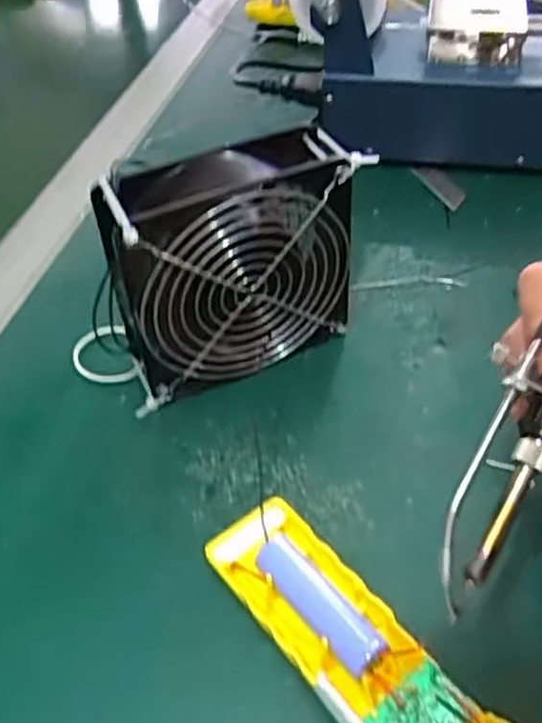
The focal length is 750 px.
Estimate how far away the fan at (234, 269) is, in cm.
39.8
